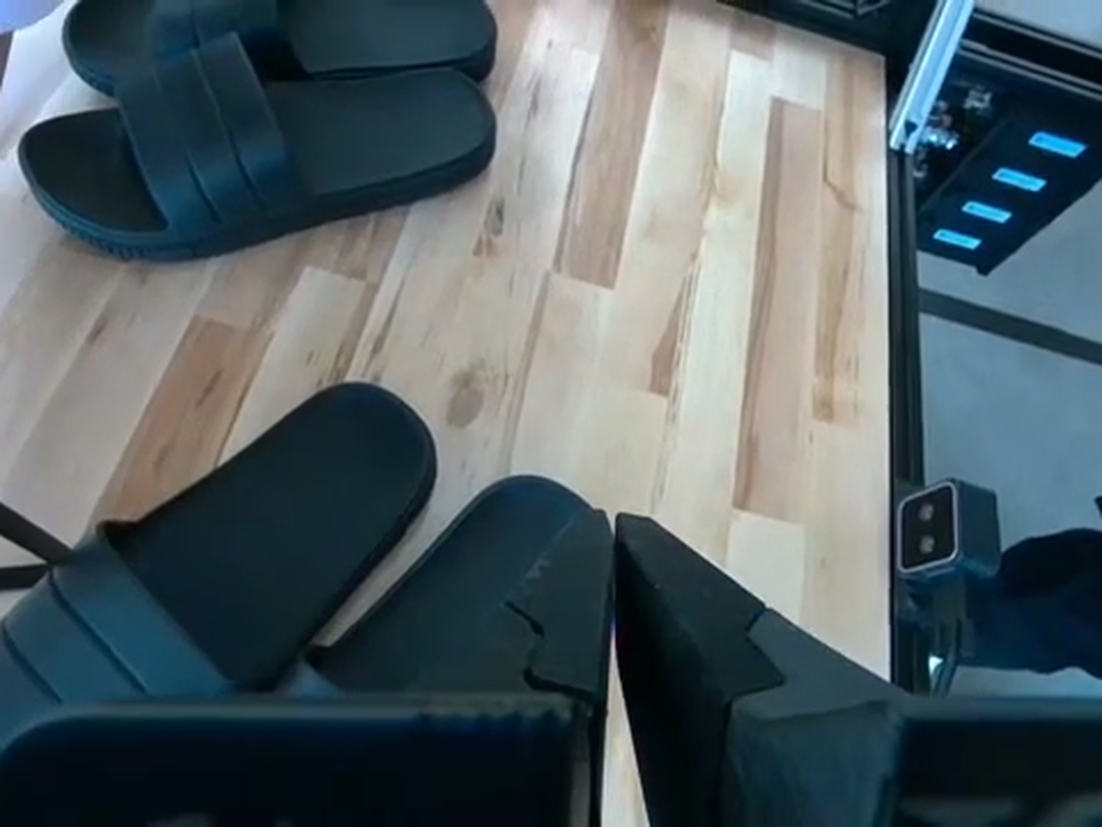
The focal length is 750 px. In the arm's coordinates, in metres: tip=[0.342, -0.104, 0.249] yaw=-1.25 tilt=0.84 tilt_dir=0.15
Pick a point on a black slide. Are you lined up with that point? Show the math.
Black slide: at (187, 605)
Spot straight below the gripper: (474, 721)
Offset right in the picture ≈ -0.119 m
Offset up in the picture ≈ 0.035 m
Picture right, in the arm's axes = (cos(yaw), sin(yaw)) = (cos(-1.25), sin(-1.25)) = (0.315, -0.949)
Picture up, in the arm's axes = (-sin(yaw), cos(yaw)) = (0.949, 0.315)
Move = offset right × picture right + offset up × picture up = -0.119 × (0.315, -0.949) + 0.035 × (0.949, 0.315) = (-0.004, 0.124) m
Target = tip + move = (0.342, -0.104) + (-0.004, 0.124) = (0.338, 0.020) m
Length of the move = √((-0.004)² + 0.124²) = 0.124 m
Lined up (within 0.02 m)? 0.124 ≥ 0.02, so no
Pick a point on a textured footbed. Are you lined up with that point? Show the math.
Textured footbed: at (253, 552)
Spot straight below the gripper: (474, 721)
Offset right in the picture ≈ -0.101 m
Offset up in the picture ≈ 0.062 m
Picture right, in the arm's axes = (cos(yaw), sin(yaw)) = (cos(-1.25), sin(-1.25)) = (0.315, -0.949)
Picture up, in the arm's axes = (-sin(yaw), cos(yaw)) = (0.949, 0.315)
Move = offset right × picture right + offset up × picture up = -0.101 × (0.315, -0.949) + 0.062 × (0.949, 0.315) = (0.027, 0.115) m
Target = tip + move = (0.342, -0.104) + (0.027, 0.115) = (0.369, 0.011) m
Length of the move = √(0.027² + 0.115²) = 0.118 m
Lined up (within 0.02 m)? 0.118 ≥ 0.02, so no
